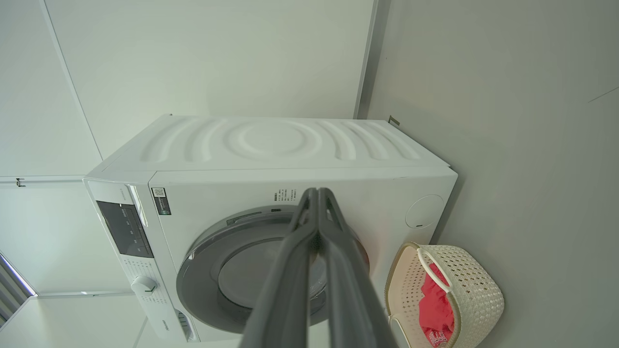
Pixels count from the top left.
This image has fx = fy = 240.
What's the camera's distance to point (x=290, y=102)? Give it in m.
0.977 meters
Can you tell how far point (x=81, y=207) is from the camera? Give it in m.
1.159 meters
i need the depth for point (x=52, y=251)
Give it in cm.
128.4 centimeters
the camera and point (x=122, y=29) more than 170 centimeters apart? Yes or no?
no
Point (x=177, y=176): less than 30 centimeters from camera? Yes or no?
no
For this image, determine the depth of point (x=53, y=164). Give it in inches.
40.0 inches
